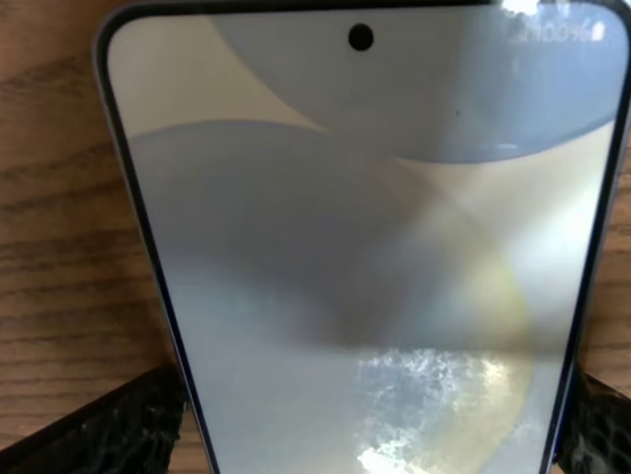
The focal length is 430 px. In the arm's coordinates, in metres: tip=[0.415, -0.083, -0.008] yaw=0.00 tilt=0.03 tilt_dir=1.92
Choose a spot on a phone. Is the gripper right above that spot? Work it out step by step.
Phone: pixel (369, 143)
Spot straight below the gripper: (368, 391)
Error right in the image ≈ 0.000 m
Error up in the image ≈ 0.056 m
Image right, in the arm's axes = (cos(yaw), sin(yaw)) = (cos(0.00), sin(0.00)) = (1.000, 0.000)
Image up, in the arm's axes = (-sin(yaw), cos(yaw)) = (0.000, 1.000)
Move = error right · image right + error up · image up = 0.000 · (1.000, 0.000) + 0.056 · (0.000, 1.000) = (0.000, 0.056) m
New position = tip + move = (0.415, -0.083) + (0.000, 0.056) = (0.415, -0.027) m
Length of the move = √(0.000² + 0.056²) = 0.056 m
Lined up (within 0.02 m)? 0.056 ≥ 0.02, so no
